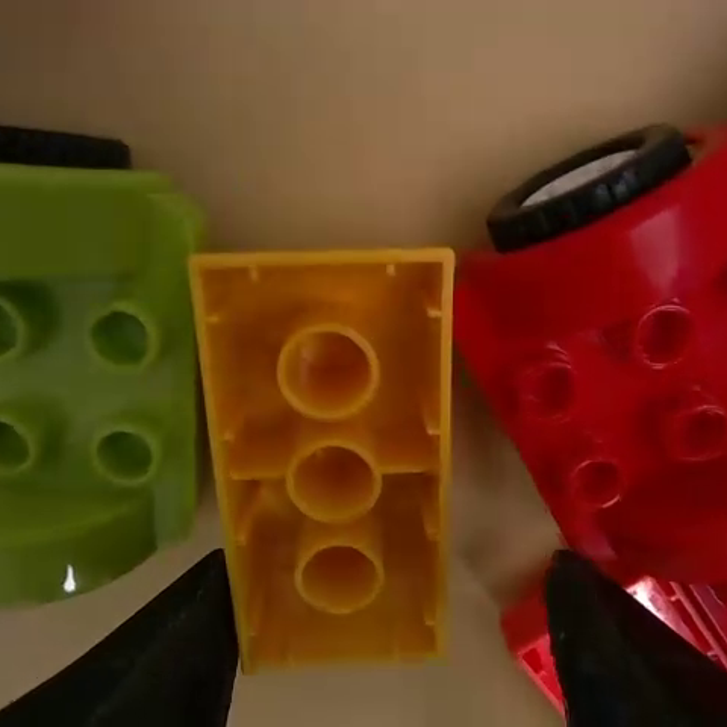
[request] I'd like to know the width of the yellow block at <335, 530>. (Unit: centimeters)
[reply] 3 cm.
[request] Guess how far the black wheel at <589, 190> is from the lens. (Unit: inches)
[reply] 3 in.
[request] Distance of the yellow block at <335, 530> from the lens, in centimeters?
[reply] 9 cm.
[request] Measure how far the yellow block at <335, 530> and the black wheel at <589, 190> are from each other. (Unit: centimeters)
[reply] 6 cm.
